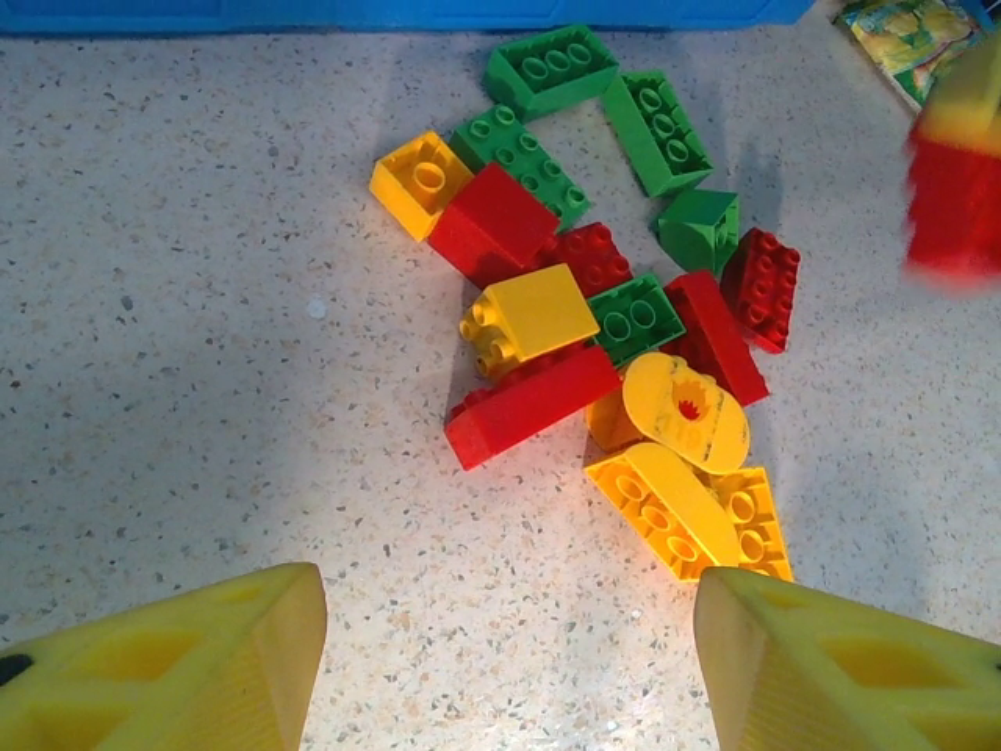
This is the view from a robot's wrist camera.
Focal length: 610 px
Operator: If I poke the left side of the green brick at <665, 152>, as seen in the image, does it move closer to the yellow lego at <415, 180>? Answer in JSON.
Robot: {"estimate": "no"}
Operator: Going to the green brick at <665, 152> after the yellow lego at <415, 180>, would the gripper head right or left? Answer in JSON.
Robot: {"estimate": "right"}
Operator: Suppose the picture is drawn on a screen starting at its top row. Which shows up first, the green brick at <665, 152> or the yellow brick at <526, 316>? Answer in JSON.
Robot: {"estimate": "the green brick"}
Operator: If someone viewed this photo upside down, would the yellow lego at <415, 180> look lower than the yellow brick at <526, 316> to them? Answer in JSON.
Robot: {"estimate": "yes"}
